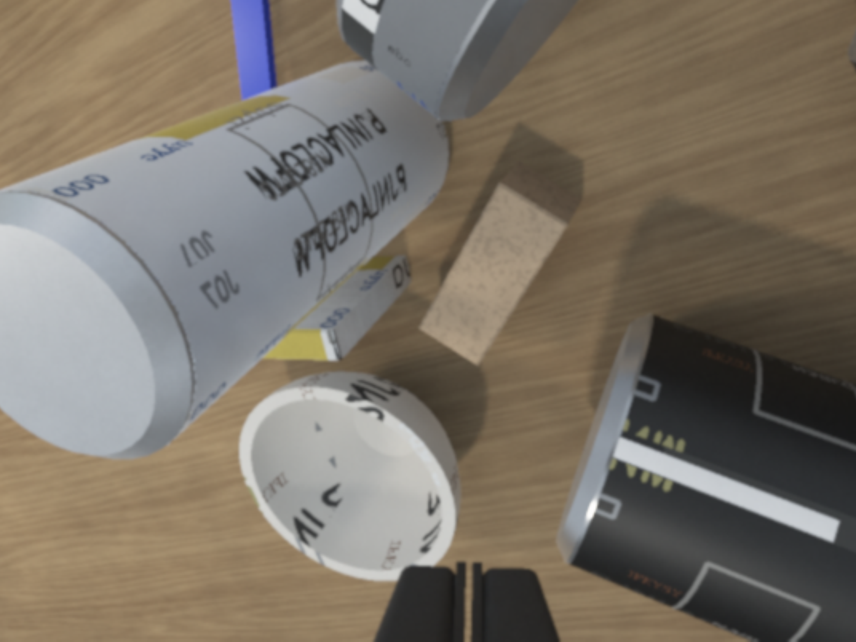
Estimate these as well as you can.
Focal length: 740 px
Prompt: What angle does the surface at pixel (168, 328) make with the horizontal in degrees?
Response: 46

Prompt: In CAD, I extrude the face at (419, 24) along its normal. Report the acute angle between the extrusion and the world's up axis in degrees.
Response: 23

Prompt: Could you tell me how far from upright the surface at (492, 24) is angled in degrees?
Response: 44

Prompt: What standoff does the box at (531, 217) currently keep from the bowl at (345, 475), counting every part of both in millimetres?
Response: 24

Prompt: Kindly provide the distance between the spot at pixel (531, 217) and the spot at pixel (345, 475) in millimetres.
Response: 142

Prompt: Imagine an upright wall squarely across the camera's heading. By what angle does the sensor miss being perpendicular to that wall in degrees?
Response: 36

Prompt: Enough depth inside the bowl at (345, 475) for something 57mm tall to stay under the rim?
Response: no

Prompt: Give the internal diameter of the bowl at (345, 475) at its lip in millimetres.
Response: 73

